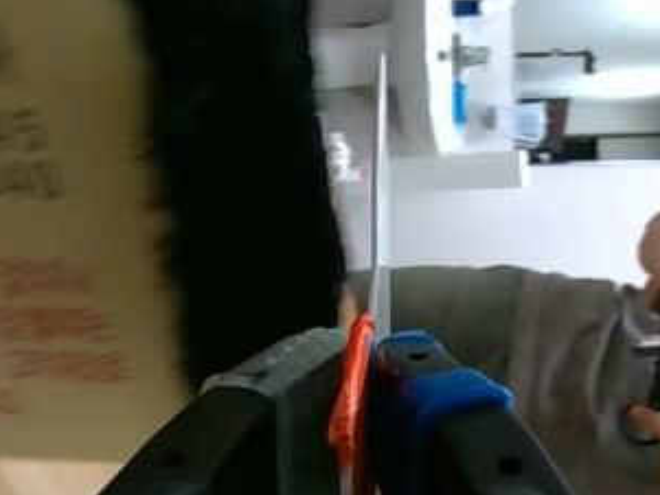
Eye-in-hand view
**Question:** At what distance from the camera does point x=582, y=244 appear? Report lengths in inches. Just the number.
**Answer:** 91.2

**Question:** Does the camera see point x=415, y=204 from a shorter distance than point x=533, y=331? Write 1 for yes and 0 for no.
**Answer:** 0

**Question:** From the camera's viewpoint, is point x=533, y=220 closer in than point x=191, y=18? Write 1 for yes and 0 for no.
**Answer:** 0

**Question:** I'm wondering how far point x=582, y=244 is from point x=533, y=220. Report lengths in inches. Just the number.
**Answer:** 5.9

